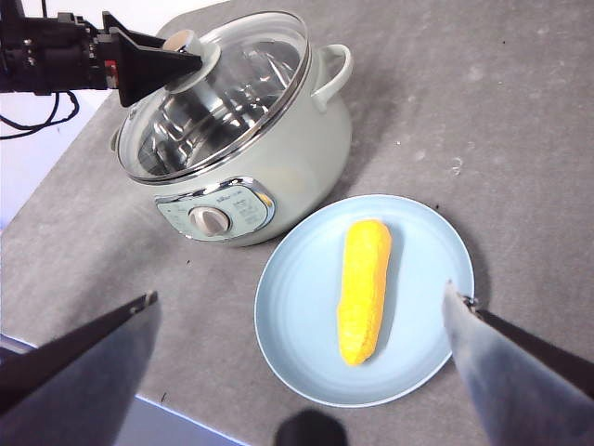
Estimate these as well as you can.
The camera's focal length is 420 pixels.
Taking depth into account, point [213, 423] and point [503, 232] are 306 millimetres apart.
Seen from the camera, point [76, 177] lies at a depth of 763 millimetres.
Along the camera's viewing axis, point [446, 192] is 412 millimetres out.
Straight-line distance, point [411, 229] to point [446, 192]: 55 millimetres.
